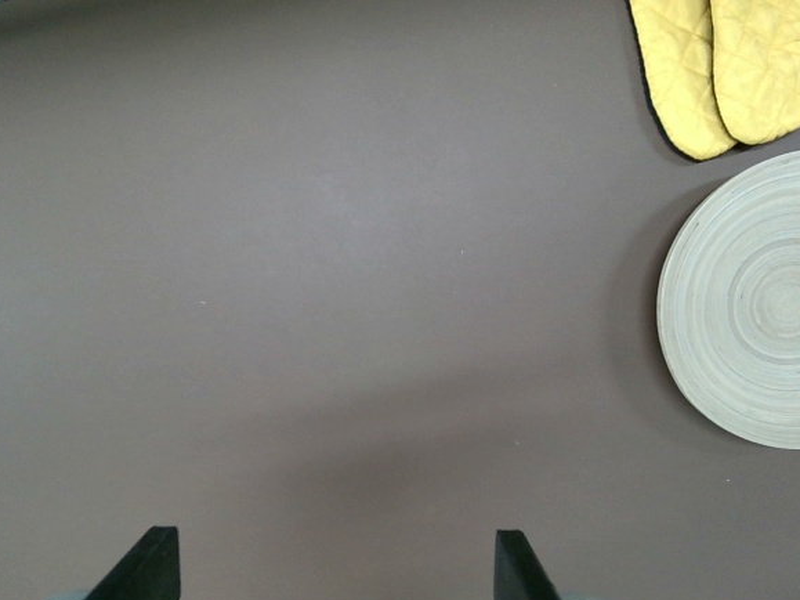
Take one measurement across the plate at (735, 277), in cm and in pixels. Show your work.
True span ≈ 26.0 cm
Opposite edges: (734, 177), (734, 433)
Span in the image = 433 - 177 = 256 px
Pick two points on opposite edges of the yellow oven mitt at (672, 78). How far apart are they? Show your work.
True span ≈ 6.3 cm
Opposite edges: (647, 83), (712, 71)
Span in the image = √((712 - 647)² + (83 - 71)²) = 66 px
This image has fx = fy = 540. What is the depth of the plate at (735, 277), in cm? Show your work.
Distance = focal length × true span / span in the image = 540 × 26.0 / 256 = 54.8 cm
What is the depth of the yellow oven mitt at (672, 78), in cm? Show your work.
Distance = focal length × true span / span in the image = 540 × 6.3 / 66 = 51.5 cm
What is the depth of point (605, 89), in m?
0.54
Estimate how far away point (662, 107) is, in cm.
53.2
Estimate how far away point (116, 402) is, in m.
0.59
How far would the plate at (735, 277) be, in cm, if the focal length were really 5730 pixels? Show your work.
Distance = focal length × true span / span in the image = 5730 × 26.0 / 256 = 582.0 cm
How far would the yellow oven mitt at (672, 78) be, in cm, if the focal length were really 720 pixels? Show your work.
Distance = focal length × true span / span in the image = 720 × 6.3 / 66 = 68.7 cm
